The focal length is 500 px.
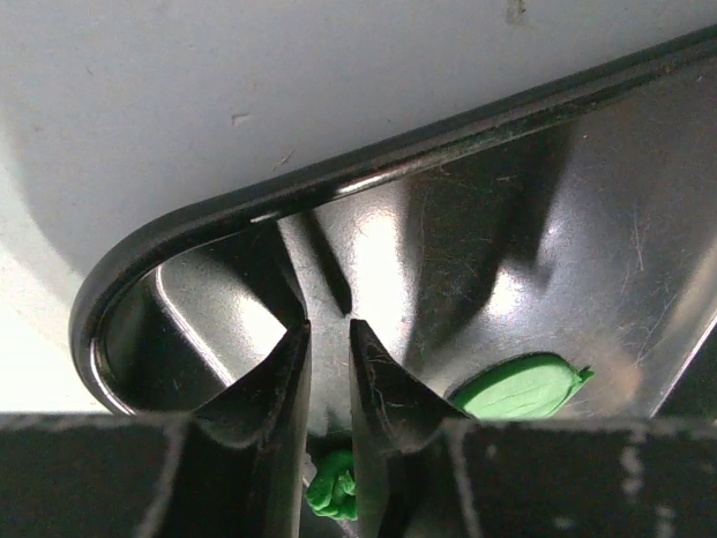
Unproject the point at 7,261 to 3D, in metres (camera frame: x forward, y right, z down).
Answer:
(0.102, -0.075, -0.002)

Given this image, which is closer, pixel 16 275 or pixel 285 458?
pixel 285 458

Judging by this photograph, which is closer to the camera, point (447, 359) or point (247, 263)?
point (247, 263)

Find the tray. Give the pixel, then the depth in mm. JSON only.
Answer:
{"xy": [419, 150], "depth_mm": 112}

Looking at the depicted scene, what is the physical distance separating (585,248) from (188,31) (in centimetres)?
13.7

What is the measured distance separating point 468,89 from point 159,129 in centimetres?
6.4

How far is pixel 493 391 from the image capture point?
0.213m

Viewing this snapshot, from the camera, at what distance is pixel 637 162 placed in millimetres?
142

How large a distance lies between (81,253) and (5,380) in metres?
0.052

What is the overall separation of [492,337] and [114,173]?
0.143 meters

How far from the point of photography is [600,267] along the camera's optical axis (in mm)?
177

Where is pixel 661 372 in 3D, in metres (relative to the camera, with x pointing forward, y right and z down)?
(0.273, 0.163, 0.056)

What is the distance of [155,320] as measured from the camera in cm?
12.4

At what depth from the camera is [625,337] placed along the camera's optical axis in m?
0.227

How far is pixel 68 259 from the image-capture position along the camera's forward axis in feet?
0.349

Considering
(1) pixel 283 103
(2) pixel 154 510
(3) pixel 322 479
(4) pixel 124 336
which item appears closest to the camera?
(2) pixel 154 510

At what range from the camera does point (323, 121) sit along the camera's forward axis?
0.335 ft

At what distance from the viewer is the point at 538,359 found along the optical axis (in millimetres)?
213
